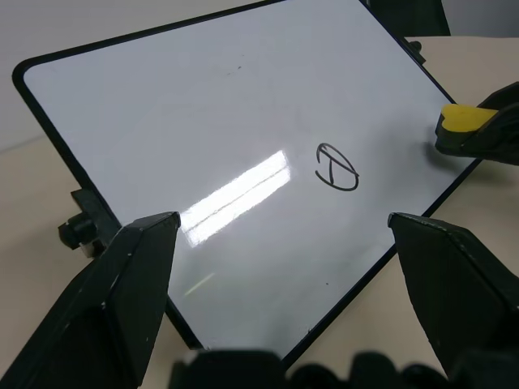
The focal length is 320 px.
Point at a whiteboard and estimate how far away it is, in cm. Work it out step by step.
Location: (203, 121)
Edges: (183, 26), (363, 275)
Size in pixels = √((363 - 183)² + (275 - 26)²) = 307 px
True size ≈ 19.3 cm
Depth = focal length · true size / size in pixels = 320 · 19.3 / 307 = 20.1 cm
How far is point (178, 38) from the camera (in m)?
0.205
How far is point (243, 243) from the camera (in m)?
0.166
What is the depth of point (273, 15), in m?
0.245
